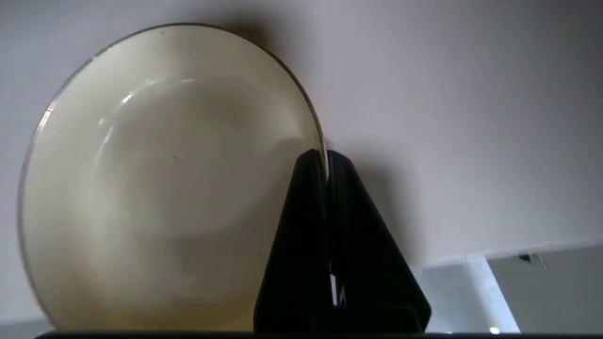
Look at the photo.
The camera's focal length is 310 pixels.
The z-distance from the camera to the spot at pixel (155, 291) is 6.2 in.
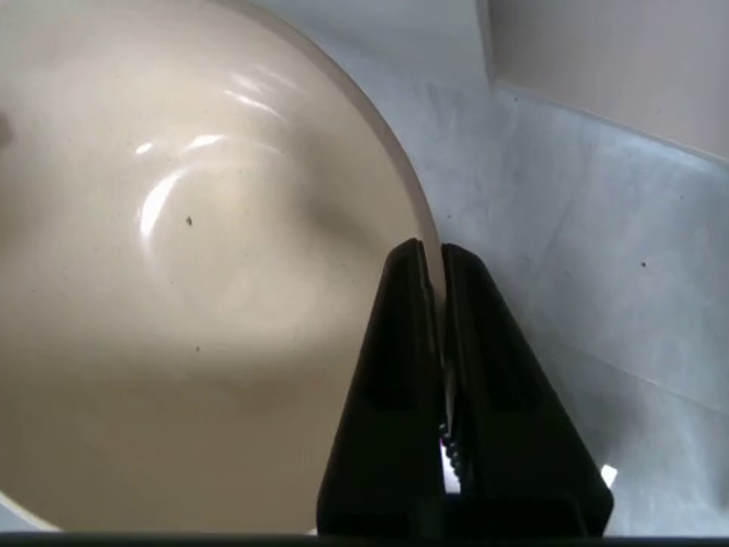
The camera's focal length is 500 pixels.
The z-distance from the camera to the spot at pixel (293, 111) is 6.2 in.
